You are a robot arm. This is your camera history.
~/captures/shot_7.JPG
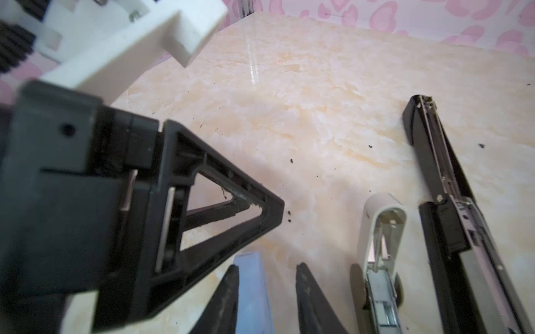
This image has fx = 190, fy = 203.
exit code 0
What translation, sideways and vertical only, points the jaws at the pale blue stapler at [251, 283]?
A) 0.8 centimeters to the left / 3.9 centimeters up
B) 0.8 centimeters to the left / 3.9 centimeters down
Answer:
B
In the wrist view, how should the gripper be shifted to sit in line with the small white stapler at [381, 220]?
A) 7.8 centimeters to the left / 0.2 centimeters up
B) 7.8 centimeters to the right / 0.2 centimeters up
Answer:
B
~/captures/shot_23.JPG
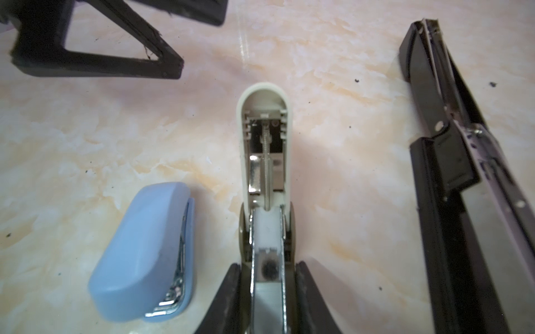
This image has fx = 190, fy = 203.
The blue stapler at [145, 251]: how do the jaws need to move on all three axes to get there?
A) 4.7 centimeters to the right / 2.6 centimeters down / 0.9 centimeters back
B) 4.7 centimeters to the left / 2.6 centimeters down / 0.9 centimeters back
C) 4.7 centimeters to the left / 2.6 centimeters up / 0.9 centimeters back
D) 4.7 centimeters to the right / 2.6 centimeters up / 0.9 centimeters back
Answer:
C
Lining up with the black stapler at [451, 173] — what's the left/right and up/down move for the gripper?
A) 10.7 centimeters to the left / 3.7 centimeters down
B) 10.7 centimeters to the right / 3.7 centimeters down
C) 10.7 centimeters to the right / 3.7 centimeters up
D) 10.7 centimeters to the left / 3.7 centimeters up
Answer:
C
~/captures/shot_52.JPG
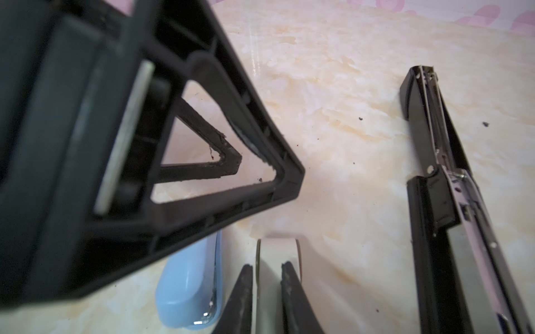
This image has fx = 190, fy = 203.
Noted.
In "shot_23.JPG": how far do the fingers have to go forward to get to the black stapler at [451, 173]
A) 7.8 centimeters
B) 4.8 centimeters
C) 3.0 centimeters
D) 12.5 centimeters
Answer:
C
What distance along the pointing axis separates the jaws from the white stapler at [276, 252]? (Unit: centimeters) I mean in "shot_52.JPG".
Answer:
1.2 centimeters.
